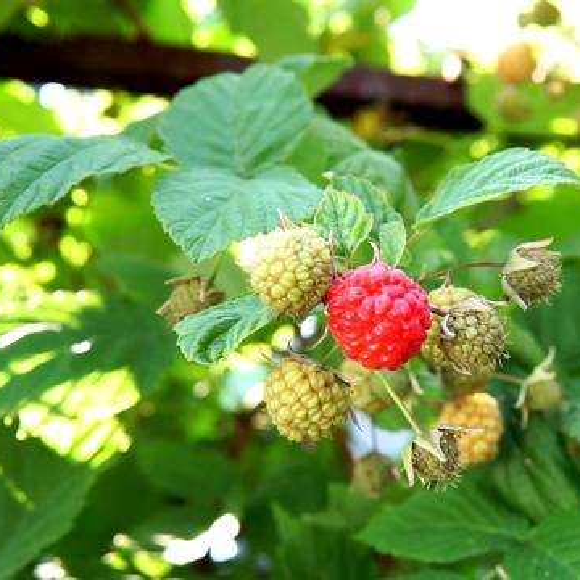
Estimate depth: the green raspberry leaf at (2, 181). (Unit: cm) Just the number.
35.0

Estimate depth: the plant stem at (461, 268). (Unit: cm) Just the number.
35.1

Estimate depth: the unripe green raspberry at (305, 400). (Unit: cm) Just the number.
31.9

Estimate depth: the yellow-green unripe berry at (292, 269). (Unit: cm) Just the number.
31.1

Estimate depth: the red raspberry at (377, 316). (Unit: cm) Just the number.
30.6

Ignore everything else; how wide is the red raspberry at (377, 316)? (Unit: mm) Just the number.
18

